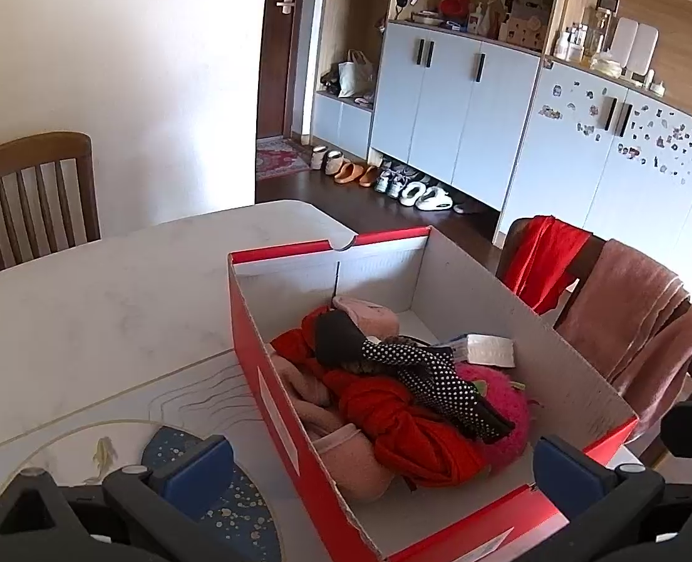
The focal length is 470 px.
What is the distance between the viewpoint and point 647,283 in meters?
0.609

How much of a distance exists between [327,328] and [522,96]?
201.0cm

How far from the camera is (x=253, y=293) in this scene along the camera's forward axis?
1.373 feet

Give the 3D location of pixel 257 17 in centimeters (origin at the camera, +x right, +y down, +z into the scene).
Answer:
(-27.6, -79.1, 123.2)

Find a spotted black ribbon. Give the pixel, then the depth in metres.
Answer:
(433, 373), 0.299 metres

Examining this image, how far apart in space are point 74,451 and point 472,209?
241.6 cm

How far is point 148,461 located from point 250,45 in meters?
1.271

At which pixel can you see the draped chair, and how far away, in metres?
(627,311), 0.631 metres

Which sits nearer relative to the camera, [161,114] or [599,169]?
[161,114]

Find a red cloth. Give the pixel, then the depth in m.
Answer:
[407, 430], 0.285 m

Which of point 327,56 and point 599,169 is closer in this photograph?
point 599,169

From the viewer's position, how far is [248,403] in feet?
1.308

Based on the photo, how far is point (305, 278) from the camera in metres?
0.439

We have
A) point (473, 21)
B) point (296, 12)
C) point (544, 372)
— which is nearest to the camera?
point (544, 372)

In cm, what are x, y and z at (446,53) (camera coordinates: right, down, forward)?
(49.6, -119.7, 221.0)

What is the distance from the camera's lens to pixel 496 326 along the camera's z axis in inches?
15.83

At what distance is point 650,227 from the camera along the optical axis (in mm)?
1629

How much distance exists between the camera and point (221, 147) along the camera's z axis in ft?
4.575

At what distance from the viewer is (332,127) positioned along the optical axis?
3116mm

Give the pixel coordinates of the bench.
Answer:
(75,337)

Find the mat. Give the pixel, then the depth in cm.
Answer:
[239, 511], 31.0 cm

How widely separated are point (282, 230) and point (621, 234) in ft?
5.440
